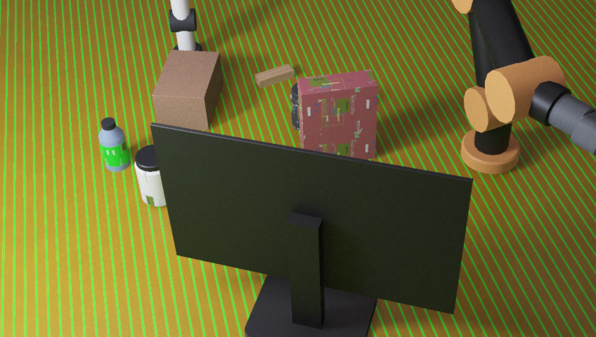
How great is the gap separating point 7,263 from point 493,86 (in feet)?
3.314

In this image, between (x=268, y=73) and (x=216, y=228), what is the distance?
70.7 centimetres

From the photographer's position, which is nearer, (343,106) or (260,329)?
(260,329)

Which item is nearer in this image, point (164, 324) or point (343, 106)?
point (164, 324)

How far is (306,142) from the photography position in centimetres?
183.5

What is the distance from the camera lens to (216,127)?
6.551 ft

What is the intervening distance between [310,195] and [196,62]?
772mm

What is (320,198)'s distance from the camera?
135.9cm

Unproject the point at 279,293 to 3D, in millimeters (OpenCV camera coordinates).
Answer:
(-35, 237, 1620)

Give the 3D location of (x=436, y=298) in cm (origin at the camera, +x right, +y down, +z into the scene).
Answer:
(23.5, 22.0, 144.1)

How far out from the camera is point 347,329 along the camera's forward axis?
5.094 feet

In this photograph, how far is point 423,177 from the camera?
1.263 m

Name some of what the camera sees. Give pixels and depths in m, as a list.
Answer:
- bottle [114,146]: 1.848 m

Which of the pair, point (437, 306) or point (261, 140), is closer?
point (437, 306)

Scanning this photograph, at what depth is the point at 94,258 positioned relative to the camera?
1714mm

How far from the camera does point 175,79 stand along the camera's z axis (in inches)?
77.84

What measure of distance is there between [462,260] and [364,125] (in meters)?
0.361

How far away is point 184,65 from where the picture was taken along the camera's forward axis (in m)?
2.016
